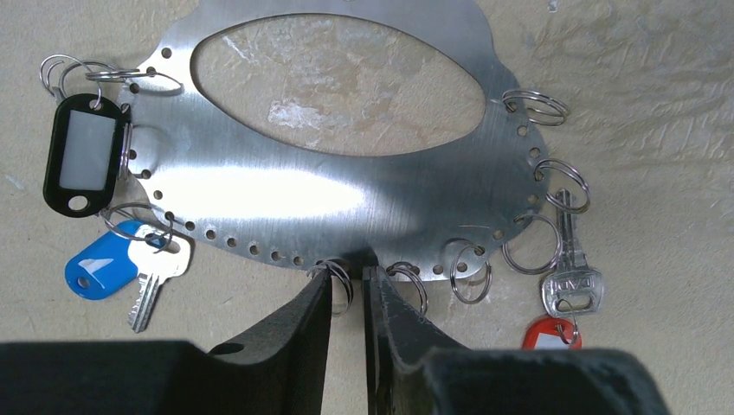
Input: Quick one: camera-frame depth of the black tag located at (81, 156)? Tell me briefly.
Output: 14.1 cm from the camera.
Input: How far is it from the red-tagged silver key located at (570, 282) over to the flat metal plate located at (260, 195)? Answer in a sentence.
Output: I get 13.2 cm.
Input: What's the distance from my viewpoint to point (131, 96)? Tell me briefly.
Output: Maybe 15.1 cm.
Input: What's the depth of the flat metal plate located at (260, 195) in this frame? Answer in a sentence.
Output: The depth is 15.4 cm.
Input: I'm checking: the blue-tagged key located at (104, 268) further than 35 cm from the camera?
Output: No
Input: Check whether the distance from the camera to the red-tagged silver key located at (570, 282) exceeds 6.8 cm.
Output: Yes
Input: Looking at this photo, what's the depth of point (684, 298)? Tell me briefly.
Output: About 14.9 cm from the camera.
